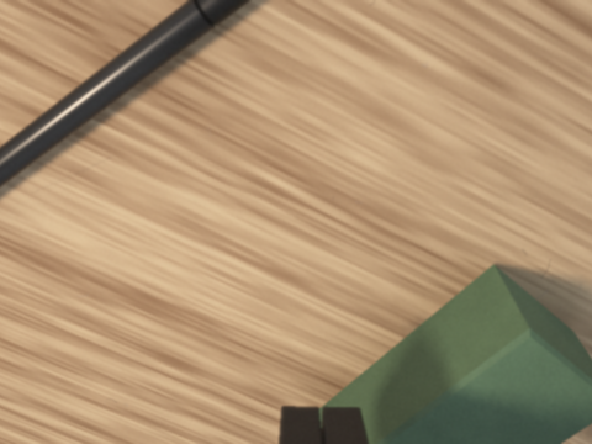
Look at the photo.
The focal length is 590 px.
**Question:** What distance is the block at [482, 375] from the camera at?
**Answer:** 140 millimetres from the camera.

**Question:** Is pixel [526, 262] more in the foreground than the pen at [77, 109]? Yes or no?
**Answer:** no

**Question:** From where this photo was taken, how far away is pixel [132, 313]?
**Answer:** About 171 millimetres from the camera.

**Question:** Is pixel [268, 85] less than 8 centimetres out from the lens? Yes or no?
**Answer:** no

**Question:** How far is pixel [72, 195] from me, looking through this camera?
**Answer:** Maybe 154 millimetres.

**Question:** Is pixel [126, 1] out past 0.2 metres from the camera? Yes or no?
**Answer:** no

